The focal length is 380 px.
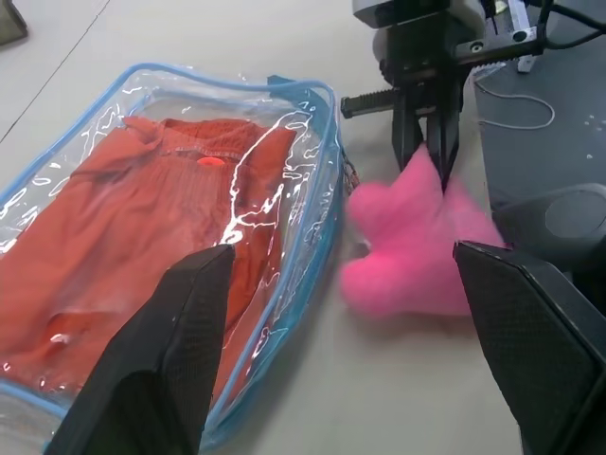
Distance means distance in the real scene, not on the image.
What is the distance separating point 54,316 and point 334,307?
0.15 m

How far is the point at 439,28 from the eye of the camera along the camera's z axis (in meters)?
0.20

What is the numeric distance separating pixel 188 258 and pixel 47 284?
16.6 centimetres

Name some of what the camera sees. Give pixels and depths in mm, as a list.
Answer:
- heart (417, 238): 192 mm

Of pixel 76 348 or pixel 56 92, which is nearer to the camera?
pixel 76 348

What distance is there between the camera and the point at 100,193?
23.6cm

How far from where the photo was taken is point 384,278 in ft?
0.63

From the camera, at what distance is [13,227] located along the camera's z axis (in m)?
0.26

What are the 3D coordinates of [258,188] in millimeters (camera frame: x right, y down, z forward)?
(-28, -25, 233)

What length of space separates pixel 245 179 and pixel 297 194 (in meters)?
0.03

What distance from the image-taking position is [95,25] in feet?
1.39

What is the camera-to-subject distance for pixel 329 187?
236mm

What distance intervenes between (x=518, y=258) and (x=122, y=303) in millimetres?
192

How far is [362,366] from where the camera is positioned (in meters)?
0.19

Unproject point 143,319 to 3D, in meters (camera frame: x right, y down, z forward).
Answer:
(-0.027, 0.016, 0.064)

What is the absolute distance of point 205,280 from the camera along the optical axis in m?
0.08

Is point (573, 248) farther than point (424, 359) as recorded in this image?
Yes
